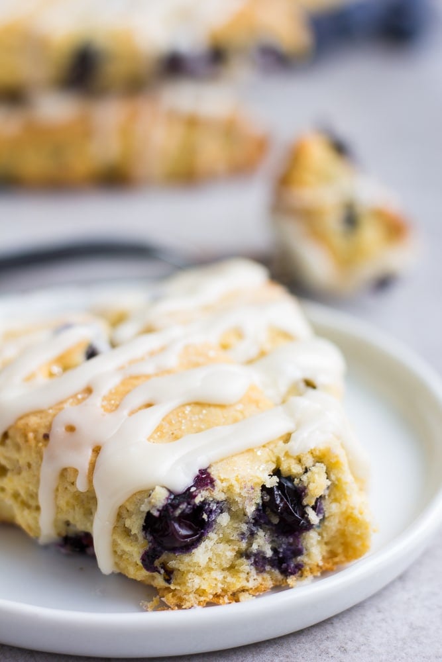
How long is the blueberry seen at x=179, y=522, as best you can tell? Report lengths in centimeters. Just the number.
1.9
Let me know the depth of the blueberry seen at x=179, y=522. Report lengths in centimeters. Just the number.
22.1
